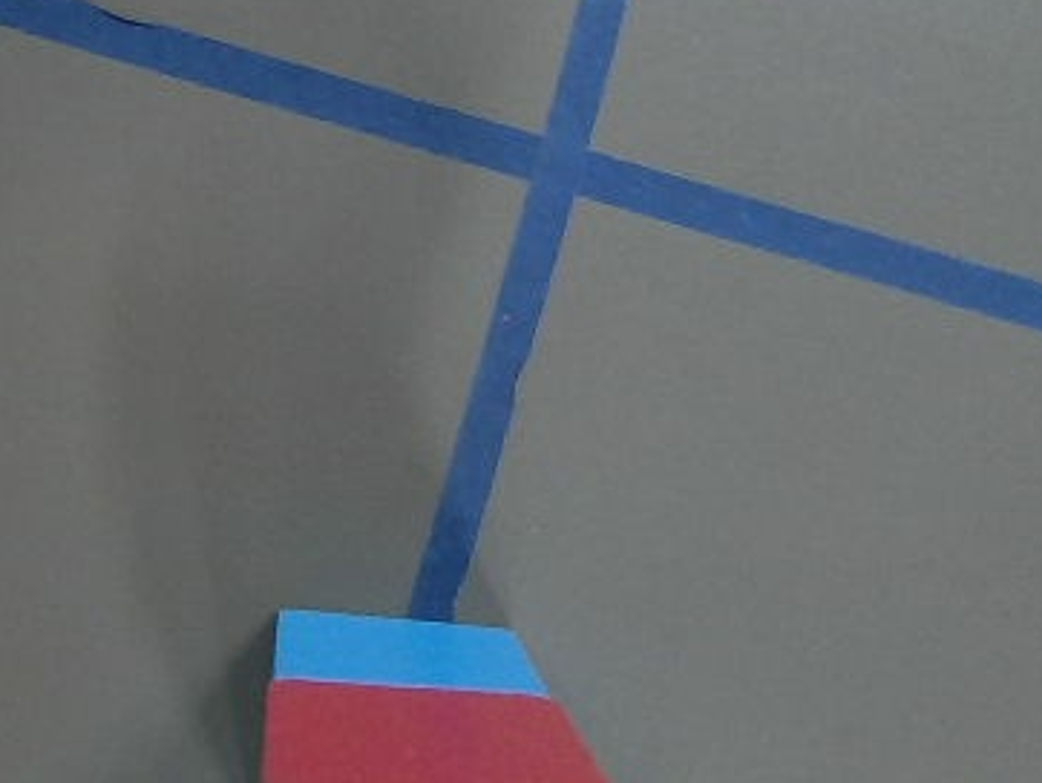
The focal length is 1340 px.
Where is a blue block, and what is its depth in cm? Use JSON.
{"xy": [375, 652], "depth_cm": 24.9}
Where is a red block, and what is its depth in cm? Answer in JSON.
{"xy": [369, 767], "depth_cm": 19.1}
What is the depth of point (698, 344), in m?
0.280
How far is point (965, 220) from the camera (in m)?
0.282
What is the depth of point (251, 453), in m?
0.276
